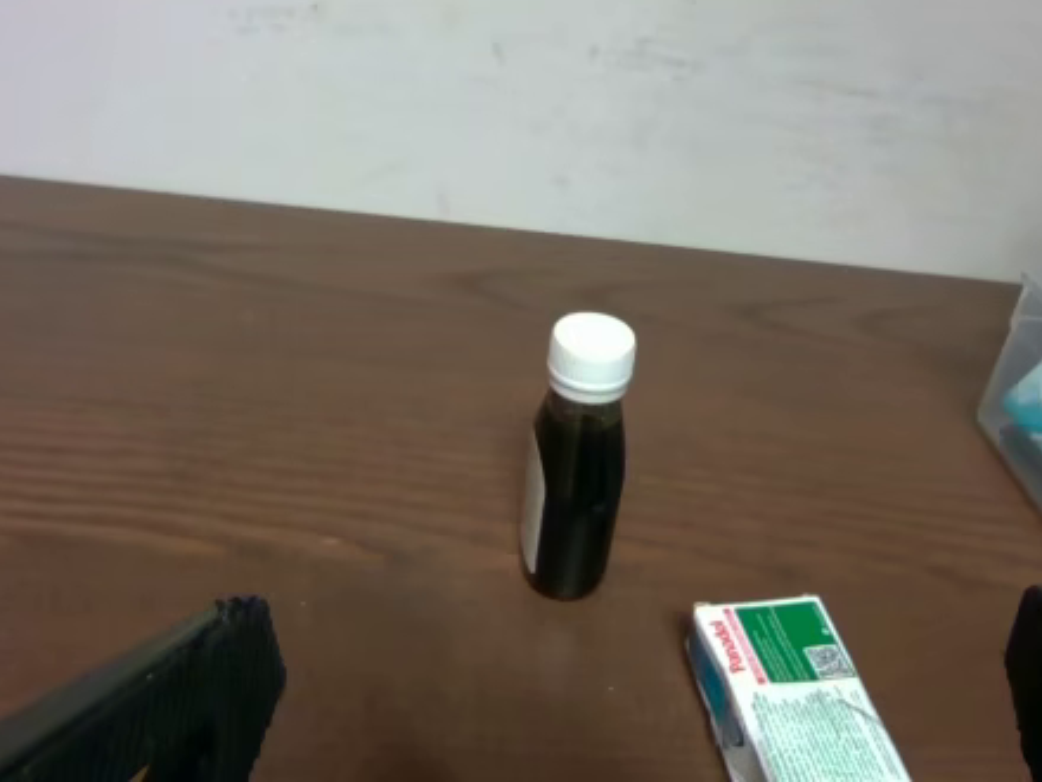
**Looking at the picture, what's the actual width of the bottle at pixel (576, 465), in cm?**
3.4 centimetres

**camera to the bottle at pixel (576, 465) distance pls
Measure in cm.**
27.7 centimetres from the camera.

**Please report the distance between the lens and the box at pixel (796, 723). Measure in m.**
0.242 metres or so.

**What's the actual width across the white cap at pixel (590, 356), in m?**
Something like 0.028 metres.

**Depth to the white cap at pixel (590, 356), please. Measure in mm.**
Depth: 259 millimetres.

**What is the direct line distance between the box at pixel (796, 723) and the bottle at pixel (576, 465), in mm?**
Around 111 millimetres.

